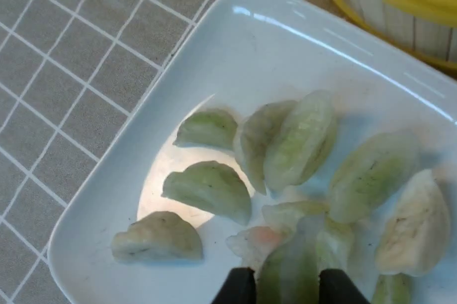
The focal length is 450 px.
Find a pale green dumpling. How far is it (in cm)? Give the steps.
Pixel: (208, 128)
Opposite edges: (204, 144), (207, 110)
Apparent size = sqrt((207 - 204)^2 + (144 - 110)^2) = 34 px
True size: about 2.3 cm
Depth = focal length * true size / apparent size = 450 * 2.3 / 34 = 30.4 cm
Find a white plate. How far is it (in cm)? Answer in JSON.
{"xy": [270, 50], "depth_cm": 30.1}
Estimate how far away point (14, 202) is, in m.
0.36
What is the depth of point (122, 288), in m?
0.30
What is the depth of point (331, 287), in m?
0.10
